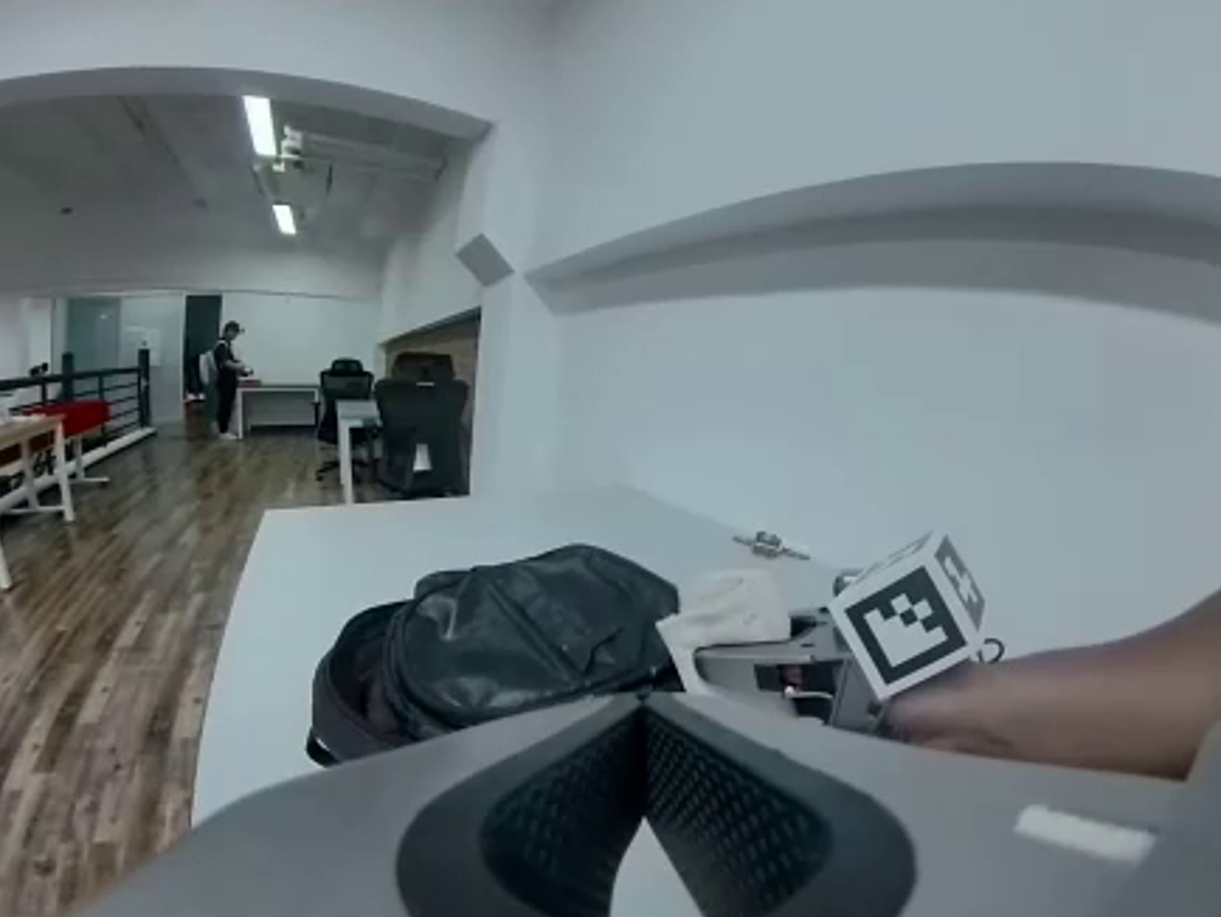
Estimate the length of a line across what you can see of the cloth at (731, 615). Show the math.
Actual size ~ 10.1 cm
Endpoints: (670, 656), (780, 583)
Size in pixels = sqrt((780 - 670)**2 + (656 - 583)**2) = 132 px
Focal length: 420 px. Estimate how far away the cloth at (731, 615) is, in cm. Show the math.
Distance = focal length * actual size / size in pixels = 420 * 10.1 / 132 = 32.1 cm
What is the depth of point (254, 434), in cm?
440.5
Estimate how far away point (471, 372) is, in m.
2.633
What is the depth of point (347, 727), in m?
0.239
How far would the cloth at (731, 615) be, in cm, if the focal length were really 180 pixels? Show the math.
Distance = focal length * actual size / size in pixels = 180 * 10.1 / 132 = 13.8 cm
